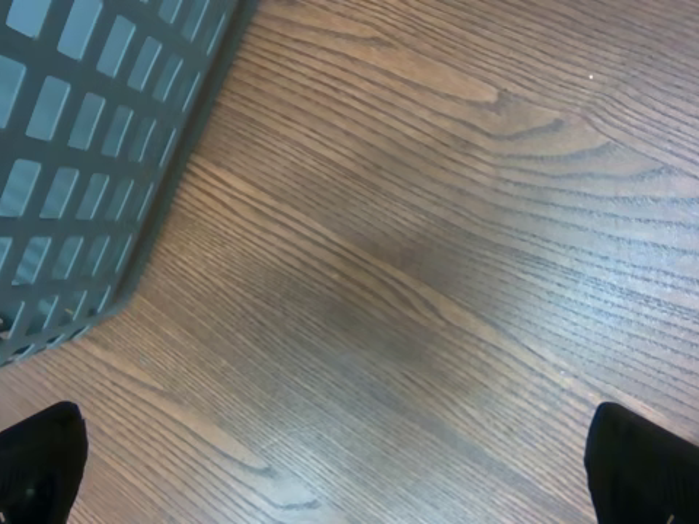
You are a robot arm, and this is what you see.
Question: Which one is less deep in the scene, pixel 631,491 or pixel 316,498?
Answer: Pixel 631,491.

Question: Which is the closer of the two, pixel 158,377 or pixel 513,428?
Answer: Pixel 513,428.

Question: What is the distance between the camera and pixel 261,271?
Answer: 32.2 cm.

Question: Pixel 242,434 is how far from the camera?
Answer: 32.8 cm.

